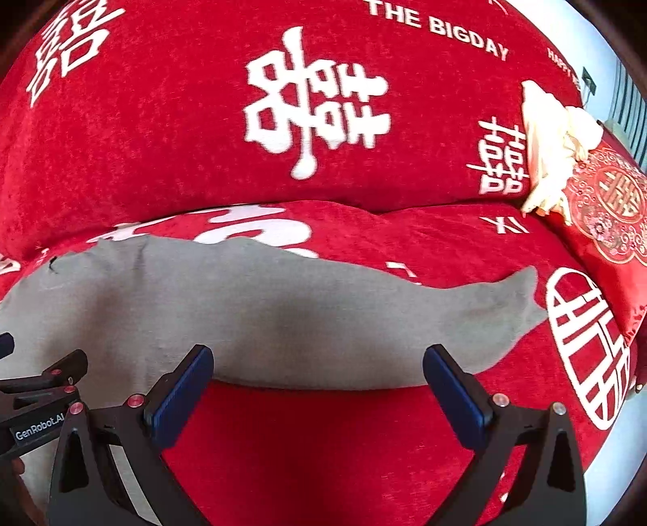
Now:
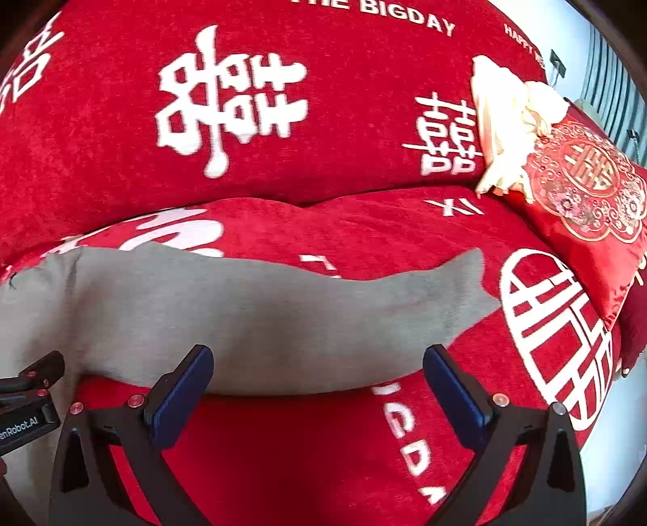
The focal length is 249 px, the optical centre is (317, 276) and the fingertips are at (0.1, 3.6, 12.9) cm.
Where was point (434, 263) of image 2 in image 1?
[498, 276]
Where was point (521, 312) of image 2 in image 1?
[562, 323]
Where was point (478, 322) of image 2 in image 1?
[532, 329]
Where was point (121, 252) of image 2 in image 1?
[199, 244]
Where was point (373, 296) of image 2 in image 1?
[451, 302]
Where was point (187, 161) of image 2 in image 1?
[275, 159]
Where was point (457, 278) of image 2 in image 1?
[519, 290]
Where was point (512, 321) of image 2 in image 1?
[556, 330]
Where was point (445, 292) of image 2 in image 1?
[510, 302]
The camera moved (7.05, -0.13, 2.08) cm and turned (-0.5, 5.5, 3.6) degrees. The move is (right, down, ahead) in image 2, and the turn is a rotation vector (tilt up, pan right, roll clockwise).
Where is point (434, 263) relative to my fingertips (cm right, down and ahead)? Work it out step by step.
In image 1: (498, 276)
Lens distortion: too large to triangulate
Estimated depth ≈ 25.6 cm
Right of the camera ≈ 13.1 cm
Down from the camera ≈ -1.4 cm
Offset = (right, down, depth) - fingertips = (13.1, -1.4, 25.6) - (0.1, 3.6, 12.9) = (13.0, -5.0, 12.7) cm
Would closing now pinch that exact spot? no
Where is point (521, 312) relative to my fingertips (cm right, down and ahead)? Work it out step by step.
In image 1: (562, 323)
Lens distortion: too large to triangulate
Estimated depth ≈ 20.4 cm
Right of the camera ≈ 22.6 cm
Down from the camera ≈ 4.0 cm
Offset = (right, down, depth) - fingertips = (22.6, 4.0, 20.4) - (0.1, 3.6, 12.9) = (22.5, 0.4, 7.5) cm
Would closing now pinch that exact spot? no
